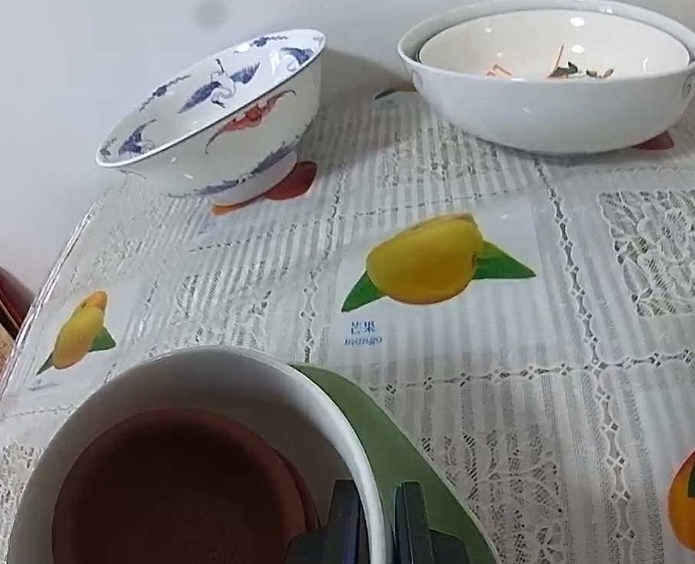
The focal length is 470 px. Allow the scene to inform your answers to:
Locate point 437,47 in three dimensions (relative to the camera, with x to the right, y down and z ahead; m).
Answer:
(0.059, -0.169, 0.301)

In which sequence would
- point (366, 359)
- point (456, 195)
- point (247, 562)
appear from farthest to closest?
point (456, 195) > point (366, 359) > point (247, 562)

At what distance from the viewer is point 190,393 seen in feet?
0.44

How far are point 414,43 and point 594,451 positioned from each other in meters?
0.27

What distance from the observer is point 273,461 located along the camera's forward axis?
0.368ft

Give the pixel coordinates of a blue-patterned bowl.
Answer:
(223, 115)

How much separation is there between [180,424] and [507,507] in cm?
10.8

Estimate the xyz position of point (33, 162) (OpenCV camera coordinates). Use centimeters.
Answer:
(-36.8, -16.1, 45.8)

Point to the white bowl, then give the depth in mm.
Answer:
(215, 367), 129 mm

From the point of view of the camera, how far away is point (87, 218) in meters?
0.43

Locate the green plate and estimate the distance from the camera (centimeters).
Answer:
[414, 467], 11.9 centimeters

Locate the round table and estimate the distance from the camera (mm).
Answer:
(597,344), 168 mm

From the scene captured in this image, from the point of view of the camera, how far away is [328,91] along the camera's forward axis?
1.311ft

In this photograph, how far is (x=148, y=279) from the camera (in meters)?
0.30

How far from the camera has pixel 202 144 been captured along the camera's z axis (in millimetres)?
254

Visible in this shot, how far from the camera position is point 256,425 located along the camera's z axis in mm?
128

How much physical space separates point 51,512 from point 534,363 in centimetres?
18.2

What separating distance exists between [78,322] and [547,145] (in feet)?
1.07

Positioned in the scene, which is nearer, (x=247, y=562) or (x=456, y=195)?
(x=247, y=562)

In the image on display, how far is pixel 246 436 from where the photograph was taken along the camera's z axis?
117mm

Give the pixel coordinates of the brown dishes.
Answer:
(169,513)

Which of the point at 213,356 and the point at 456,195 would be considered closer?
the point at 213,356
